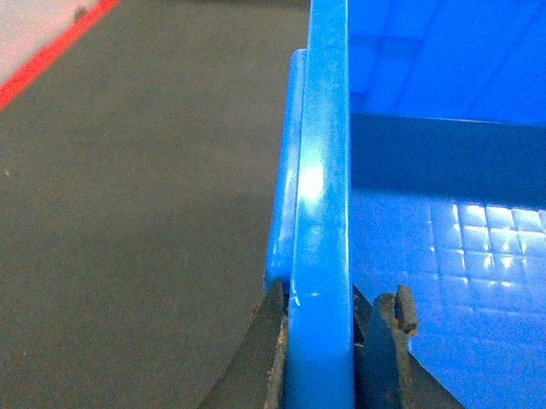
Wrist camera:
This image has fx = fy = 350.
Query: Estimate depth: the spot at pixel (438, 392). (in mm)
Result: 63mm
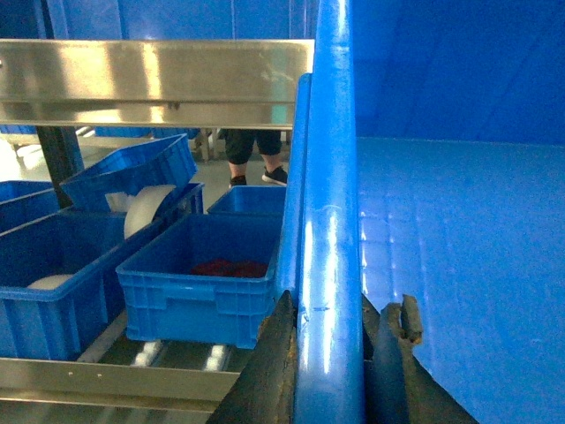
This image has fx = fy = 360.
Query: Estimate depth: the spot at pixel (476, 190). (in mm)
Result: 295mm
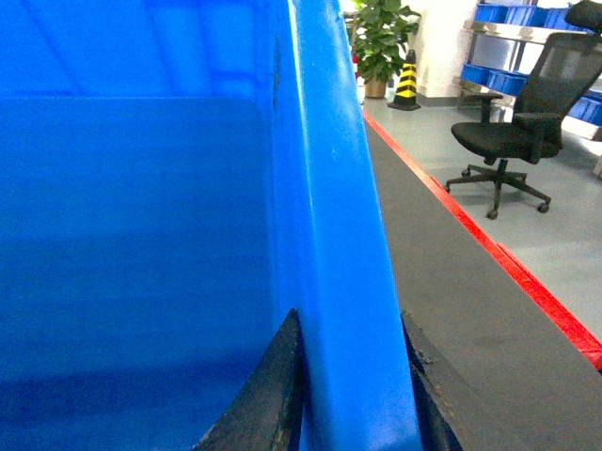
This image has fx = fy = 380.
Query: Estimate depth: the spot at pixel (148, 234). (in mm)
Result: 236mm
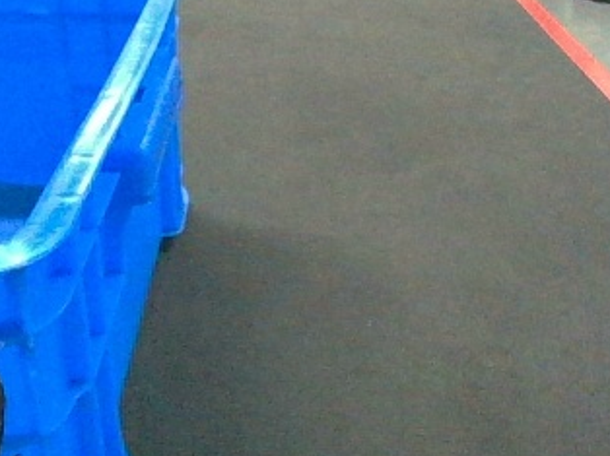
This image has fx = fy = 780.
Query: Estimate depth: the spot at pixel (541, 377). (in mm)
Result: 427mm
